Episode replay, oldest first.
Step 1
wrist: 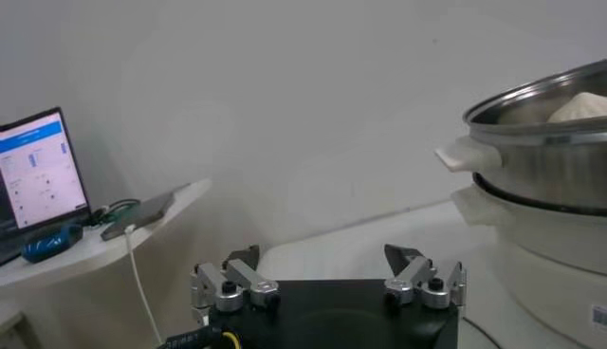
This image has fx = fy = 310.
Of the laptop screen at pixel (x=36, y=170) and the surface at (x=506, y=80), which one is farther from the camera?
the laptop screen at pixel (x=36, y=170)
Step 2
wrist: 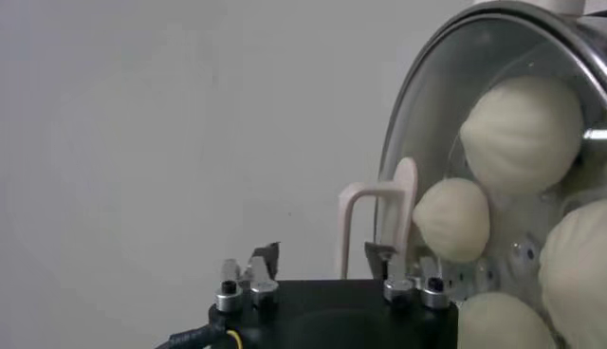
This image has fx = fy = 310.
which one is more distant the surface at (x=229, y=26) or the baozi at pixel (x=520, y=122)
the surface at (x=229, y=26)
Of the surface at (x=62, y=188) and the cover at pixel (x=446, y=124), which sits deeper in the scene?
the surface at (x=62, y=188)
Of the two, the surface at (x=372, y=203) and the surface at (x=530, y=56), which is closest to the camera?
the surface at (x=530, y=56)
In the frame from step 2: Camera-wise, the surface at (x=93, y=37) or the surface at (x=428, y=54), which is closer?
the surface at (x=428, y=54)
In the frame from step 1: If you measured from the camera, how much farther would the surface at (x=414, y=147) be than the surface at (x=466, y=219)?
about 32.6cm
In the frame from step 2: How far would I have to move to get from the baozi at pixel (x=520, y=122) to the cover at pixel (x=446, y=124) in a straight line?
about 11.2cm
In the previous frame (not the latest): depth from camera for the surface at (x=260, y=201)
about 73.3cm
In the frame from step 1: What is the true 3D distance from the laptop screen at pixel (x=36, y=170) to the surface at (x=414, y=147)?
about 84.1cm
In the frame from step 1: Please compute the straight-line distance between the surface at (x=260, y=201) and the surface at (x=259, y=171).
about 7.4cm
